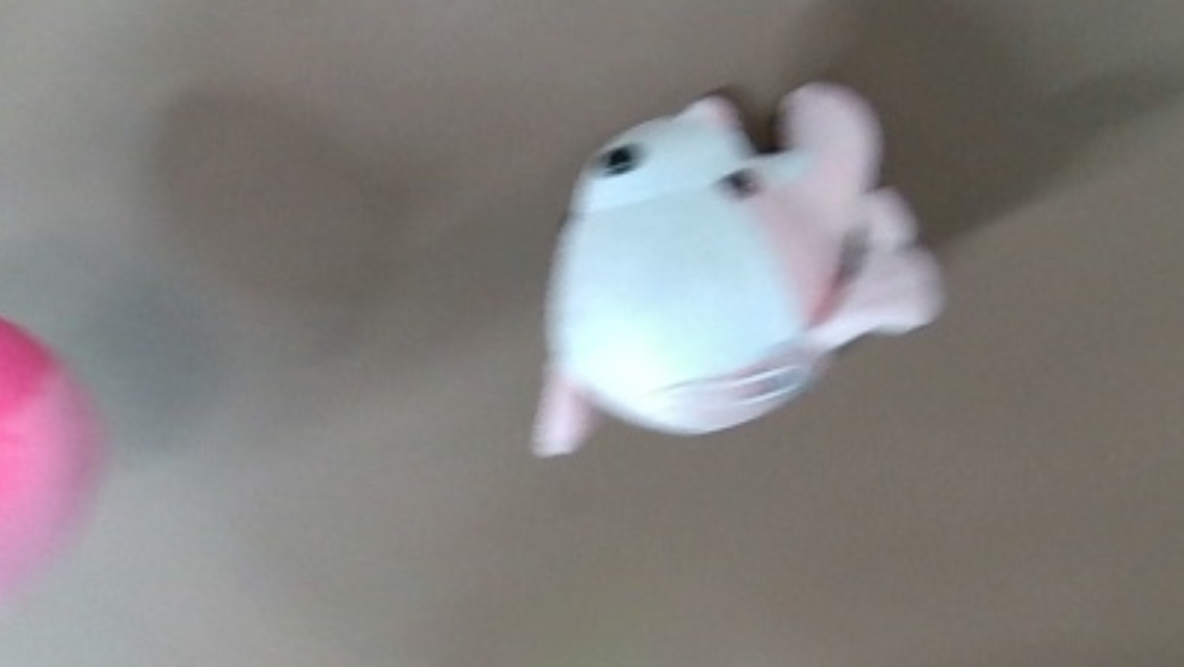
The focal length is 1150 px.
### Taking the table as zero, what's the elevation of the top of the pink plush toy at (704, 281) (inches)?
Its top is 6 inches up.

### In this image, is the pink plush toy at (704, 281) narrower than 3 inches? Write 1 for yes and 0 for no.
0

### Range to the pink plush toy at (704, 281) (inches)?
Estimated at 15 inches.

